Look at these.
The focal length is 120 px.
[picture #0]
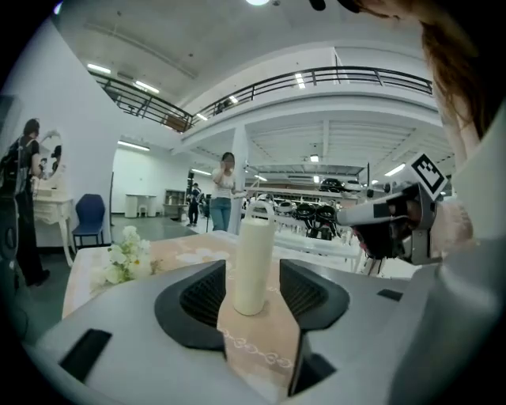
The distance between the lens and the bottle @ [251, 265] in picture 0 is 0.18 metres.
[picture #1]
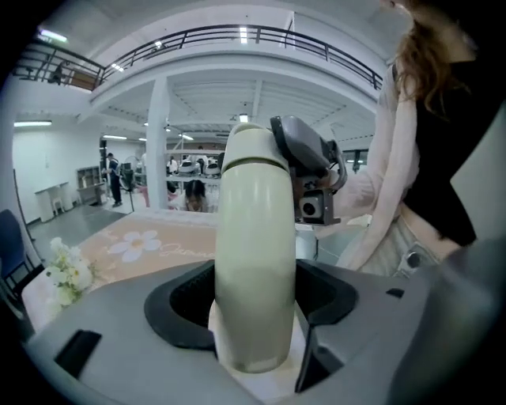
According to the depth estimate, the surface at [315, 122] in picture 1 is 3.06 metres from the camera.
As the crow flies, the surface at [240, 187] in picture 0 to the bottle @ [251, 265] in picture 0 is 2.05 metres.
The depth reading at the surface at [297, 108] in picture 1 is 2.53 metres.
